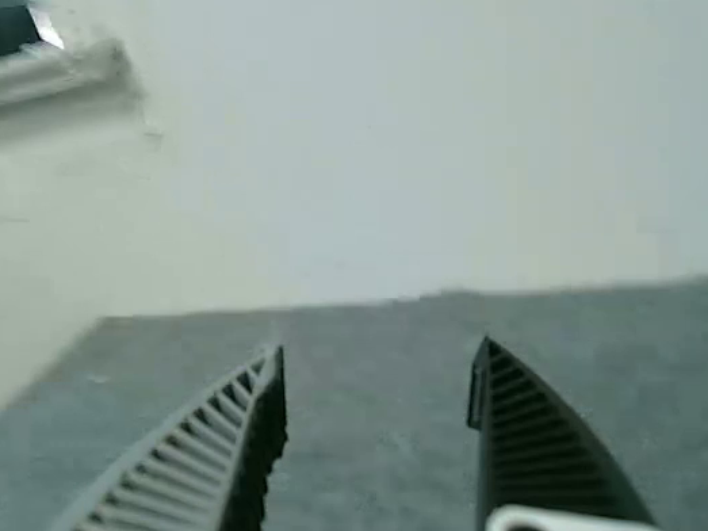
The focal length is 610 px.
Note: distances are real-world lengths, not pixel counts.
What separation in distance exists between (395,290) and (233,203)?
0.527 feet

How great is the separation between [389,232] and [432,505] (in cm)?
23.7

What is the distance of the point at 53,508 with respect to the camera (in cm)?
39.7

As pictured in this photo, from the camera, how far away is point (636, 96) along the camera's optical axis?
41.7cm

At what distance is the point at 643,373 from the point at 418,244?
7.66 inches

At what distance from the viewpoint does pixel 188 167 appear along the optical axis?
52.3 centimetres

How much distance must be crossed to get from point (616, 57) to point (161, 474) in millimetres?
415

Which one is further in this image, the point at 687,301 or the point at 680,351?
the point at 687,301

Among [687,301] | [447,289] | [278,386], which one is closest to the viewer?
[278,386]

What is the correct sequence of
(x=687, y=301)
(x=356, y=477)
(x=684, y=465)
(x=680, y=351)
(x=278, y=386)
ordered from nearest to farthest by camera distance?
(x=278, y=386) < (x=684, y=465) < (x=356, y=477) < (x=680, y=351) < (x=687, y=301)

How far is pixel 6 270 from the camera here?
62.4cm

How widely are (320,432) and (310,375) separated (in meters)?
0.068

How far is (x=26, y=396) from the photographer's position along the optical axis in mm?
533

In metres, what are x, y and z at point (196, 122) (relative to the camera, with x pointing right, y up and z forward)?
(-0.129, 0.117, 0.500)

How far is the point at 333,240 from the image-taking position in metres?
0.526

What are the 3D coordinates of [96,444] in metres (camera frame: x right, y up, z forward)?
(-0.187, -0.131, 0.448)

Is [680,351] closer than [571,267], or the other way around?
[680,351]

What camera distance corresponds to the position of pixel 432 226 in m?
0.498

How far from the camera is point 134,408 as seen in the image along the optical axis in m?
0.479

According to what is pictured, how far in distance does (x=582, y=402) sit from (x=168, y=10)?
399 mm

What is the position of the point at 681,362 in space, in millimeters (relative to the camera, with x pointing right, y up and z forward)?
(210, -62, 395)

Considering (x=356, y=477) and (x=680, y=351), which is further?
(x=680, y=351)

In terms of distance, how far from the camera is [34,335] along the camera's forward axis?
65.8cm
